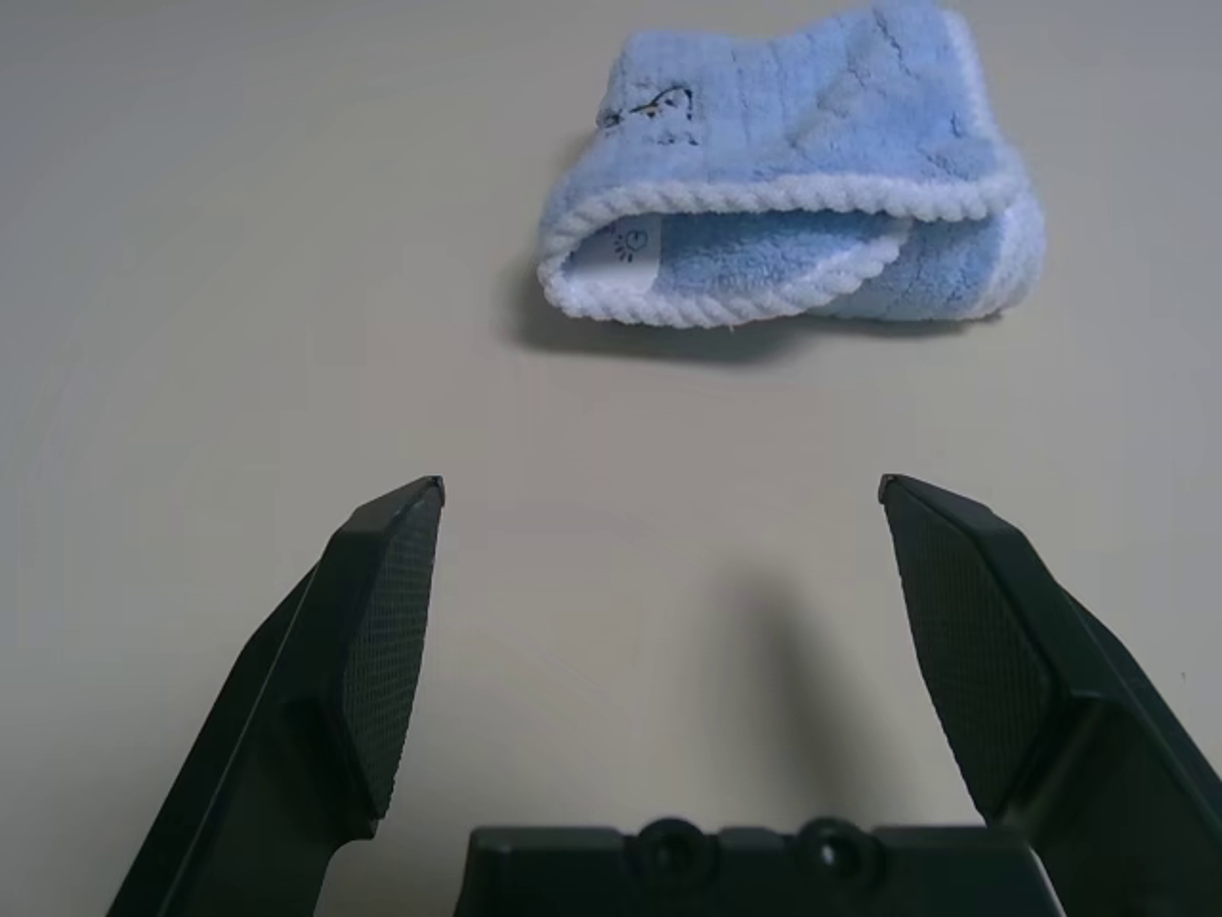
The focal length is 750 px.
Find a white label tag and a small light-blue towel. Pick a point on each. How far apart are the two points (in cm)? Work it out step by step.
White label tag: at (621, 256), depth: about 18.6 cm
Small light-blue towel: at (825, 170), depth: about 17.0 cm
Offset in the image plane: about 4.9 cm
Depth offset = 18.6 - 17.0 = 1.6 cm
Distance = sqrt(offset in the image plane^2 + depth offset^2) = sqrt(4.9^2 + 1.6^2) = 5.2 cm
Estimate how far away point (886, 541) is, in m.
0.169
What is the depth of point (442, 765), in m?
0.142
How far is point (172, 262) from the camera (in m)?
0.237
